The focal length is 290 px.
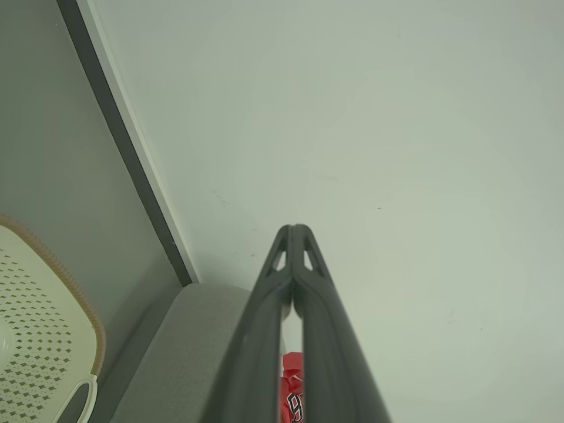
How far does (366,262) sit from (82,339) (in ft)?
1.817

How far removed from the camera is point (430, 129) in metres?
0.504

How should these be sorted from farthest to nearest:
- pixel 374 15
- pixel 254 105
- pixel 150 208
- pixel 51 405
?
pixel 150 208 > pixel 254 105 > pixel 374 15 > pixel 51 405

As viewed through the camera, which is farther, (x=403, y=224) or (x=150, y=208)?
(x=150, y=208)

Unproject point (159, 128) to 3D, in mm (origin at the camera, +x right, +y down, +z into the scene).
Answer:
(-257, -175, 607)

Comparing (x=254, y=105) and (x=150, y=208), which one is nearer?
(x=254, y=105)

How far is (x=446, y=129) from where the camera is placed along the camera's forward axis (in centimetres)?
49.5

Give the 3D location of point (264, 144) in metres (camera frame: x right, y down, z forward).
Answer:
(-0.035, -0.142, 0.609)

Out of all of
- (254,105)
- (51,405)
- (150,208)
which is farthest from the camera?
(150,208)

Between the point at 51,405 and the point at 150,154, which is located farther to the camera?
the point at 150,154

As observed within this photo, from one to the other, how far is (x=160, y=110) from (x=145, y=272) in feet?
1.346

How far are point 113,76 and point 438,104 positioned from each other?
24.01 inches

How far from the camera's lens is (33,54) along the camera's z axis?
491 mm

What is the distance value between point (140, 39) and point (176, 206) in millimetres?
352

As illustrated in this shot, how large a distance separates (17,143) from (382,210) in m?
0.669

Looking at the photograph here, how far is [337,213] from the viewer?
0.633 meters

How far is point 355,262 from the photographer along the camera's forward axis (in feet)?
2.154

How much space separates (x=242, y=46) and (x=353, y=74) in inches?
8.17

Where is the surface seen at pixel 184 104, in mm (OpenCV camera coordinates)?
(-195, -214, 580)

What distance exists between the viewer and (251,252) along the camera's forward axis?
754 mm

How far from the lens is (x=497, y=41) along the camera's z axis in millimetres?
426

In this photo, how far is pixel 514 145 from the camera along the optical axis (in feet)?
1.551

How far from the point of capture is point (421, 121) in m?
0.501
